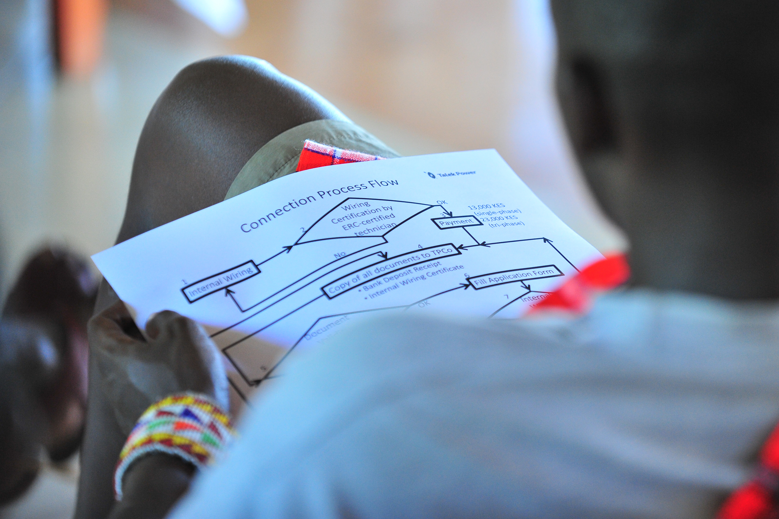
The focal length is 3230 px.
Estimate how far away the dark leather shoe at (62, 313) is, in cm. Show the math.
Opposite edges: (72, 252), (52, 459)
Actual size across the view ~ 14.7 cm
Size in the image = sqrt((72 - 52)**2 + (459 - 252)**2) = 208 px
Depth = focal length * actual size / size in the image = 3230 * 14.7 / 208 = 228.3 cm
